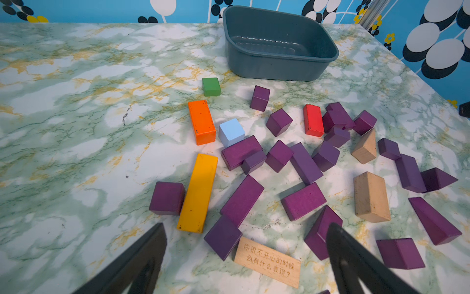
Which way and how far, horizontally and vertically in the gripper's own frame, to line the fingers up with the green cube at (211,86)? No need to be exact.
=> Left 6 centimetres and up 3 centimetres.
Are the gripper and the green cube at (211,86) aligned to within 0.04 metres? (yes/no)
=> No.
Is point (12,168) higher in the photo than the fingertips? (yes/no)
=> Yes.
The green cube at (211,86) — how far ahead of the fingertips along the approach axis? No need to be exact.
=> 25 centimetres.
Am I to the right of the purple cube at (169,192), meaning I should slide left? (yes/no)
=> Yes.
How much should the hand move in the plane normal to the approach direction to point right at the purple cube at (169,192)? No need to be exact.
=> Left 8 centimetres and down 5 centimetres.
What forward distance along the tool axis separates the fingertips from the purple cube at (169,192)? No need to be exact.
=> 8 centimetres.
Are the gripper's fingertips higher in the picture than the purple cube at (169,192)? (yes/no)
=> No.
